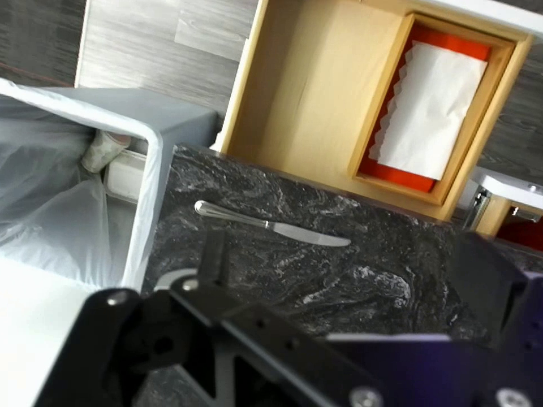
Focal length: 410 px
Camera-wise, the lined bin seen at 154,147 or the dark countertop seen at 380,265, which is closer? Answer in JSON.

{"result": "dark countertop"}

dist the dark countertop seen at 380,265 to the silver butter knife seen at 272,226 (cm)? Answer in JSON.

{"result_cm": 16.8}

Which is closer to the camera if you compare the surface at 309,18 and the surface at 541,62? Answer in JSON.

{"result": "surface at 309,18"}

What's the camera's distance to the surface at 250,278 (cm)? Answer in JSON.

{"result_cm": 63.2}

What's the depth of the silver butter knife seen at 272,226 in this frame (cm)? Answer in JSON.

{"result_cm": 60.3}

